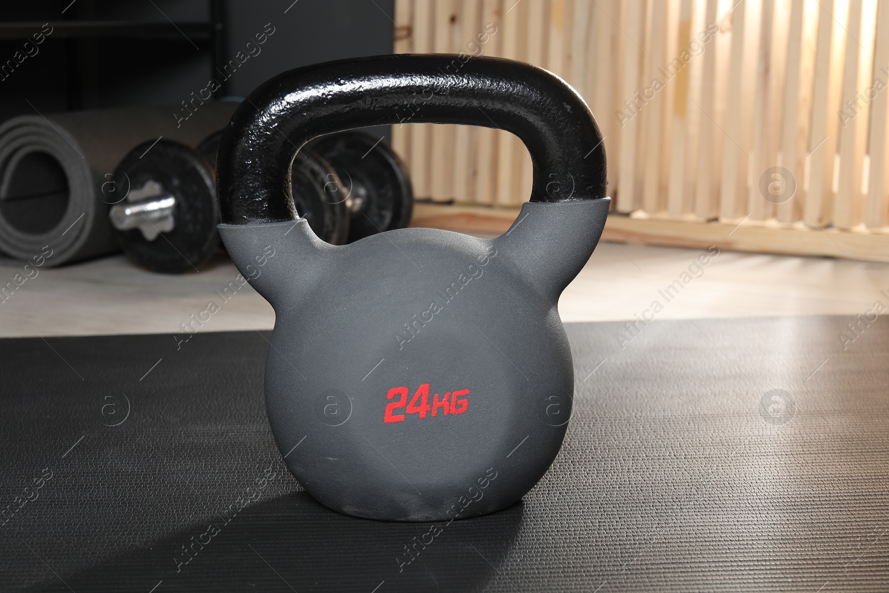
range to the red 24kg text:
81.8 centimeters
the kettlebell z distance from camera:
81.9 centimeters
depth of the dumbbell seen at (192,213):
167.9 centimeters
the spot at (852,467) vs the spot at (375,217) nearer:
the spot at (852,467)
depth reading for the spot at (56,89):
213.7 centimeters
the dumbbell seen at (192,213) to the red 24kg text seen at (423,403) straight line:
92.0 centimeters
